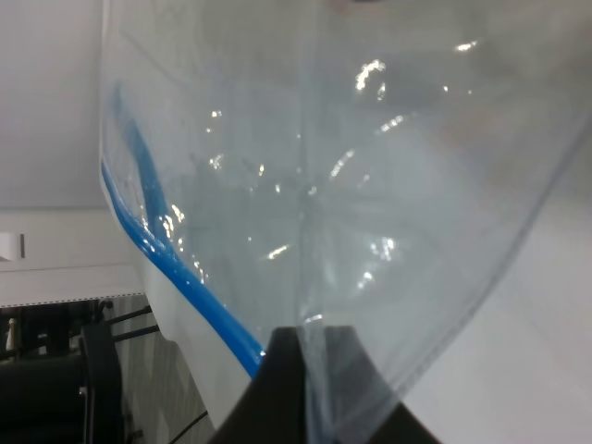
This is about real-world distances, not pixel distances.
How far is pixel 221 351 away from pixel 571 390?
0.311 metres

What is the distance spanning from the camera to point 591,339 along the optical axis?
139 millimetres

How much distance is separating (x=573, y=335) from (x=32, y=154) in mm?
878

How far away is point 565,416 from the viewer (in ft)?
0.313

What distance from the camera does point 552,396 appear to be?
0.326 ft

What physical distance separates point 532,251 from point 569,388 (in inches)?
2.70

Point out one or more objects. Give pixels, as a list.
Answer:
- blue strip (177, 268)
- clear film (324, 185)

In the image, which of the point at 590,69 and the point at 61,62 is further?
the point at 61,62

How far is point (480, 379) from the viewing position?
17.2cm

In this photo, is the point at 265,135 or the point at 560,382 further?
the point at 265,135

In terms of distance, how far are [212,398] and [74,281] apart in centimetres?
131.3

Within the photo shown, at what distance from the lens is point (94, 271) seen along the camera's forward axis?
1.603m

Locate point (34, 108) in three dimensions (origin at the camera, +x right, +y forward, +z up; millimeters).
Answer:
(-381, 828, 172)

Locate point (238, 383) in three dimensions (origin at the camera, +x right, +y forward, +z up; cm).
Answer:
(-3.6, 35.6, -10.1)

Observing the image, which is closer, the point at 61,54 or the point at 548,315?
the point at 548,315

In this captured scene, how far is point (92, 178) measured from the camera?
92.1 cm

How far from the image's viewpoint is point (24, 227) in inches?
58.69

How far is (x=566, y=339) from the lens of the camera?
0.145 m
